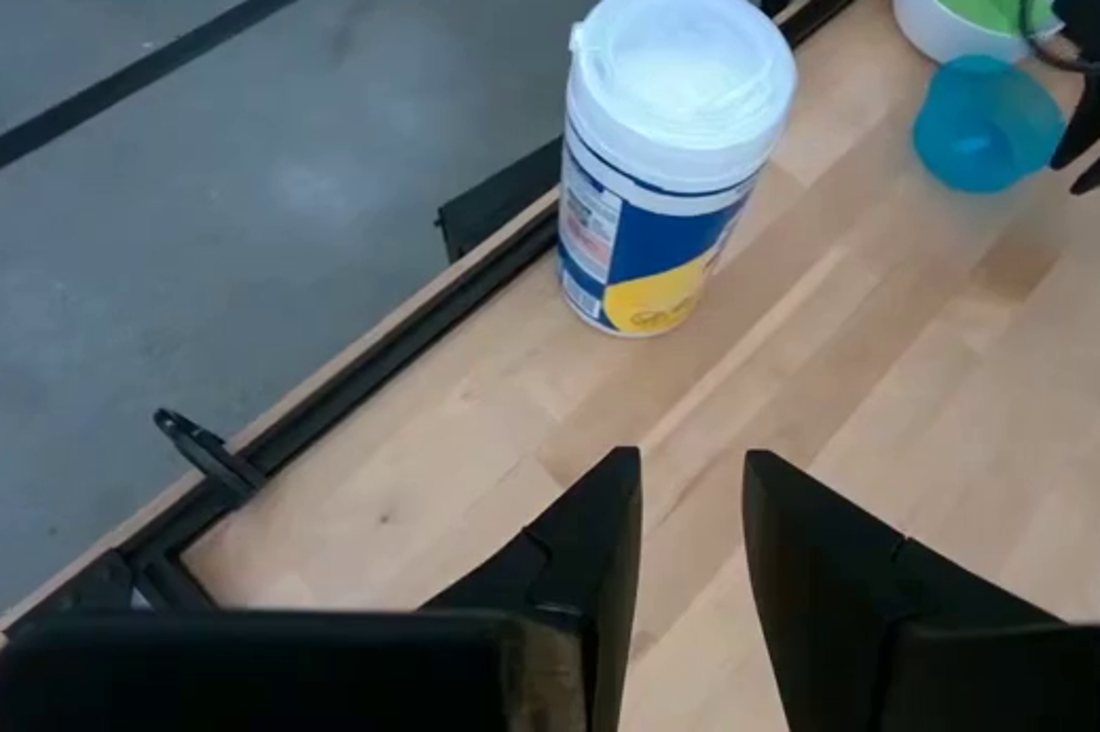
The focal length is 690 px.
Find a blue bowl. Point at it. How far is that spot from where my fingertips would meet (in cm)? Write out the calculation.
Where the fingertips would meet: pixel (689, 478), depth ≈ 11.0 cm
Blue bowl: pixel (988, 130), depth ≈ 55.7 cm
Ahead = object depth - fingertip depth = 55.7 - 11.0 = 44.7 cm
Right of the fingertips ≈ 28.7 cm
Down from the fingertips ≈ -20.6 cm
Total distance = sqrt(ahead^2 + right^2 + down^2) = sqrt(44.7^2 + 28.7^2 + (-20.6)^2) = 57.0 cm
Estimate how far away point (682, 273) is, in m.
0.404
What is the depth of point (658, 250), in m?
0.376
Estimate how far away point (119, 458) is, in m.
1.236
